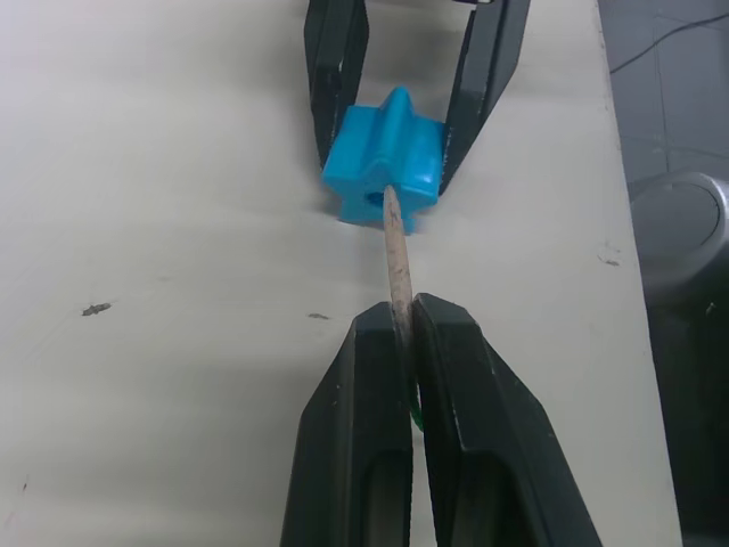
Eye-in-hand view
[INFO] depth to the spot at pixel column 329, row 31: 13.1 cm
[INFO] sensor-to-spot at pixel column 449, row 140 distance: 13.0 cm
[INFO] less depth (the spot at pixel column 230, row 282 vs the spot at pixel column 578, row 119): The spot at pixel column 230, row 282
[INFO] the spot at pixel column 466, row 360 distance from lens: 6.9 cm
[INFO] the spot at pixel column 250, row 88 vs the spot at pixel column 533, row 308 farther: The spot at pixel column 250, row 88
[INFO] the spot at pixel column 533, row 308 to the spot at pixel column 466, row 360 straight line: 7.6 cm
